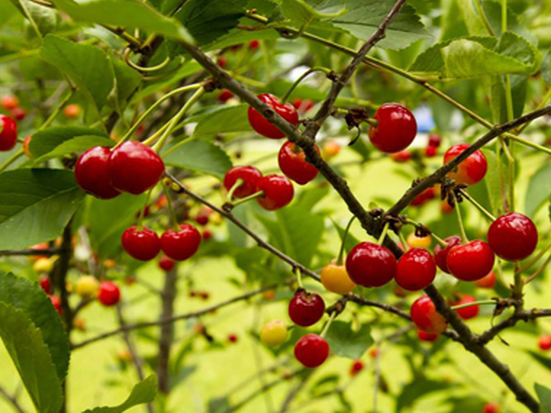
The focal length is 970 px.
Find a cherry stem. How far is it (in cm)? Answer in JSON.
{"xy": [152, 109], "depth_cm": 37.0}
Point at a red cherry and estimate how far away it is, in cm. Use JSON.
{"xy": [135, 167], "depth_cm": 33.4}
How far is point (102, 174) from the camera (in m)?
0.35
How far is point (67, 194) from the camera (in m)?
0.40
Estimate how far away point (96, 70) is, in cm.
39.0
